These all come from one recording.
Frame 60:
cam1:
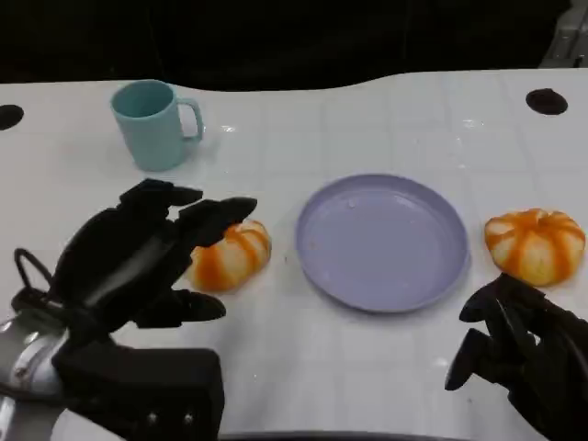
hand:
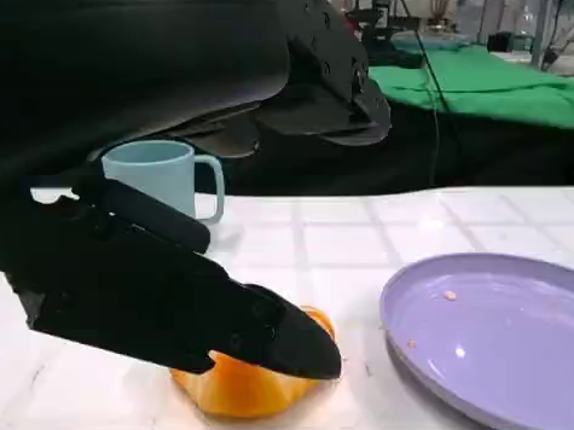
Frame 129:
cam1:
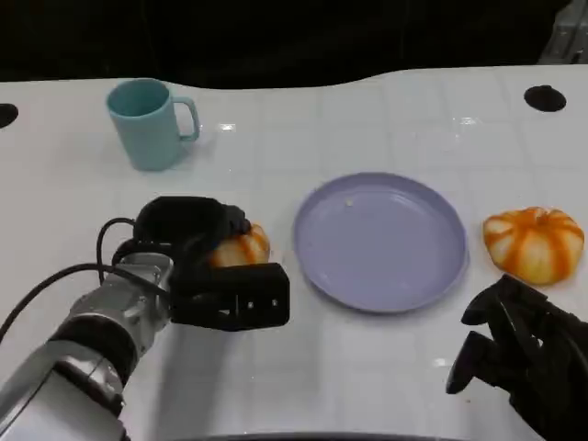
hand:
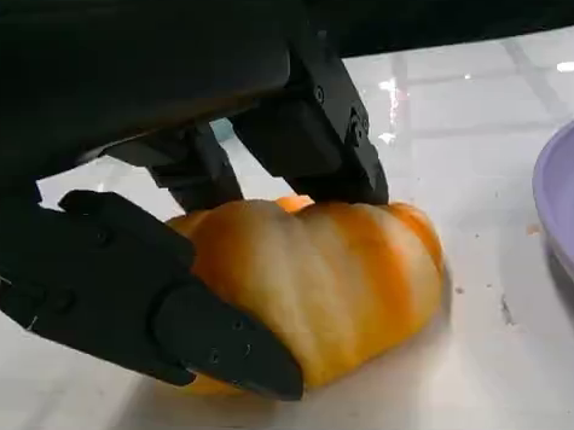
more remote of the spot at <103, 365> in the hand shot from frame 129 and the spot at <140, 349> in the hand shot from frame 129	the spot at <103, 365> in the hand shot from frame 129
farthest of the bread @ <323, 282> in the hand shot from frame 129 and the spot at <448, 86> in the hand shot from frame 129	the spot at <448, 86> in the hand shot from frame 129
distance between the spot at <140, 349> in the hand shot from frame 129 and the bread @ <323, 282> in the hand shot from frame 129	2.1in
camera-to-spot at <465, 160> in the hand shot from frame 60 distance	31.0in
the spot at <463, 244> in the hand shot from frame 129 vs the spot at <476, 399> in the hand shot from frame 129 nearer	the spot at <476, 399> in the hand shot from frame 129
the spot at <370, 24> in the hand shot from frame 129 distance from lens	21.3in
